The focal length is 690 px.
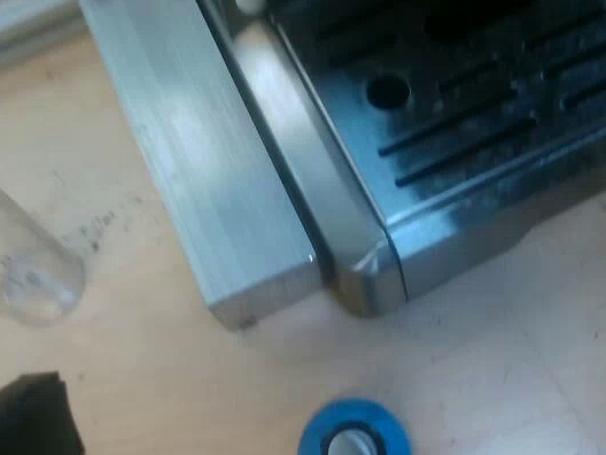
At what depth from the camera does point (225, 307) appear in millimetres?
296

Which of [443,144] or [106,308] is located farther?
[106,308]

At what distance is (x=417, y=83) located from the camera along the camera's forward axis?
0.307 m

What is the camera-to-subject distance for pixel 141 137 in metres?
0.317

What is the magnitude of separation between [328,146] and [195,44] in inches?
3.26

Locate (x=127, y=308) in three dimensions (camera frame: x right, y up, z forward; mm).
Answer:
(-86, -40, 346)

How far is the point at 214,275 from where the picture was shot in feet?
0.962

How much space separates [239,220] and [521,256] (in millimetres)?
139

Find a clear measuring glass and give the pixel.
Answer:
(10, 272)

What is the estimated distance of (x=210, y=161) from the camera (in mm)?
310

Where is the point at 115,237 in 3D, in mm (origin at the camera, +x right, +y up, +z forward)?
(-96, -5, 360)

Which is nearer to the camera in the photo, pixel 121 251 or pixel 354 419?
pixel 354 419

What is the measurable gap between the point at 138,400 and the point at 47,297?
6.3cm

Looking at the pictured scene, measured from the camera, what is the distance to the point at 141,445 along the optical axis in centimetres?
32.3

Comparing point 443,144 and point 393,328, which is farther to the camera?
point 393,328

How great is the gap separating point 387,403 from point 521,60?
0.541 ft

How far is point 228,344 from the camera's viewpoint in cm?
33.5

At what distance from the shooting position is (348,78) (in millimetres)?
310
